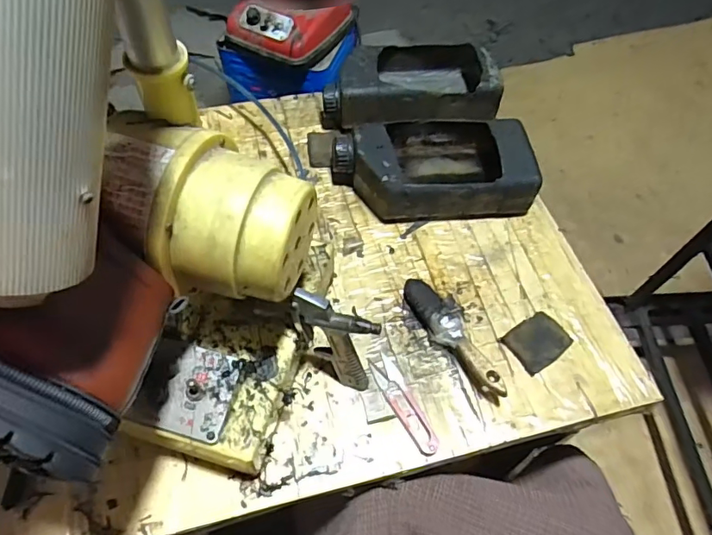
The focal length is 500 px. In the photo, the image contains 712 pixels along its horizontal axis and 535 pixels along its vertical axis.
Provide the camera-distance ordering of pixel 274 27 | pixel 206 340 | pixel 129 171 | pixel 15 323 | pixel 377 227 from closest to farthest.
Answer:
pixel 15 323, pixel 129 171, pixel 206 340, pixel 377 227, pixel 274 27

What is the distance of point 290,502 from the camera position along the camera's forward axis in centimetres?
41.9

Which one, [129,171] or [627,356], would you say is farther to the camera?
[627,356]

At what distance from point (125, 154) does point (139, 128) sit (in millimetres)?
24

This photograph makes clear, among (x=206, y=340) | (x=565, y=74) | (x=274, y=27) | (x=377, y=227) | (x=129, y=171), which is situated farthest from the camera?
(x=565, y=74)

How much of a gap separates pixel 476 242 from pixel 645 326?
23.69 inches

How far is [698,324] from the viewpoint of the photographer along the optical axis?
1.026 m

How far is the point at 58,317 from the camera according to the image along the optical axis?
27.4cm

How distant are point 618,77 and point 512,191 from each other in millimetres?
1359

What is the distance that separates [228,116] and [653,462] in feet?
3.151

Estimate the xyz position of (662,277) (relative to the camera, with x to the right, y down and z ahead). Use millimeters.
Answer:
(544, 18, 892)

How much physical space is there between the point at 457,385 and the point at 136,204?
323 mm

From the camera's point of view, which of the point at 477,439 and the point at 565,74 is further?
the point at 565,74

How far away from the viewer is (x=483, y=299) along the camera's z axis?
53.4 centimetres

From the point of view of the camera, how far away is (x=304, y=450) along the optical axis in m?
0.439

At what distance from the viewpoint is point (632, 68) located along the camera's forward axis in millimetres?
1598

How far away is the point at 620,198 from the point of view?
1319 mm

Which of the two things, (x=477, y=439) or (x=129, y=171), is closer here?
(x=129, y=171)

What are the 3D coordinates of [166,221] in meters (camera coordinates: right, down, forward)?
(-0.120, -0.029, 0.318)

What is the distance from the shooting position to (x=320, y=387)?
1.545 ft

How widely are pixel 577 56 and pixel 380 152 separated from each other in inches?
56.82

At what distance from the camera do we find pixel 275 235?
32.7cm

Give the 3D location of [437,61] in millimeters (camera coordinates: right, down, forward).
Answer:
(111, -281, 688)
